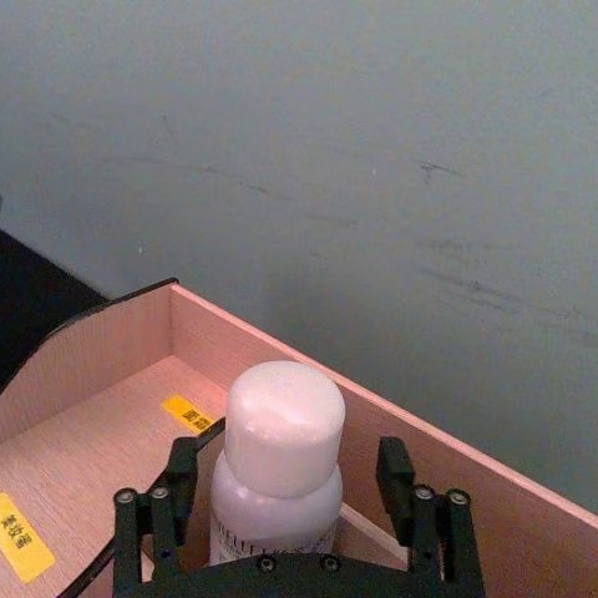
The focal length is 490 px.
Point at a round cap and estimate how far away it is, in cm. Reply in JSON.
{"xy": [285, 410], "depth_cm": 13.7}
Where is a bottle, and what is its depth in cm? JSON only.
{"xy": [277, 480], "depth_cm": 14.0}
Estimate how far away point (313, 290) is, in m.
0.36
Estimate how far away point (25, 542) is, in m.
0.21
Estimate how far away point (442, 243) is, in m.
0.28
